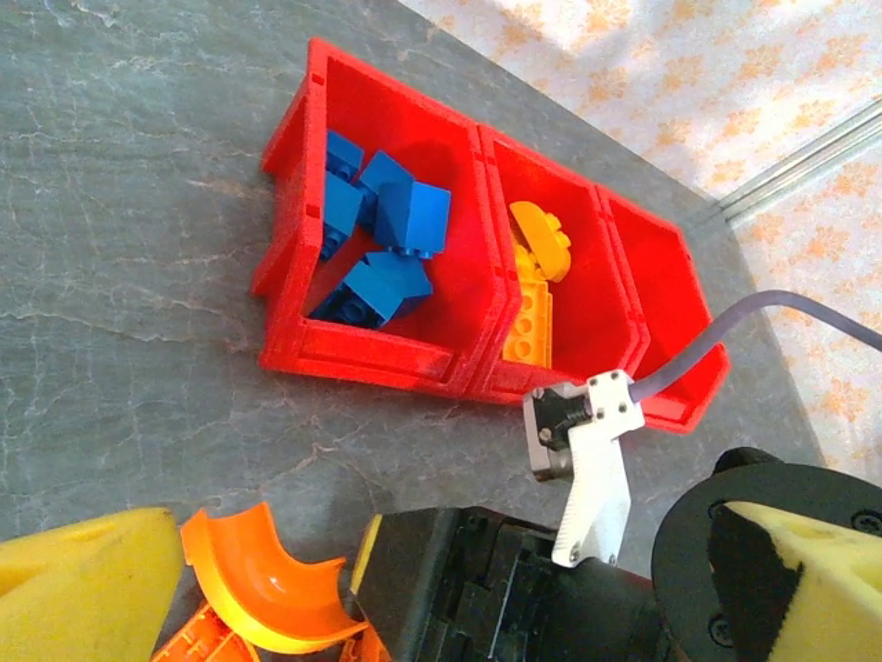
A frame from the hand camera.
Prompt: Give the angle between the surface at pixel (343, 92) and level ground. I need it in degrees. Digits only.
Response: 87

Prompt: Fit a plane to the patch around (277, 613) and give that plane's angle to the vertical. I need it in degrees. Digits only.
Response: 47

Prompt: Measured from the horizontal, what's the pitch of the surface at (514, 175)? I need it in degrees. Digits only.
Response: 80

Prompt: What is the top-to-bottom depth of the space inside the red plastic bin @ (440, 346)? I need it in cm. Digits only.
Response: 7.6

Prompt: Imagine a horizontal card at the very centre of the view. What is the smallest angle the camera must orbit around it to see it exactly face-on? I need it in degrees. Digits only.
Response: 46

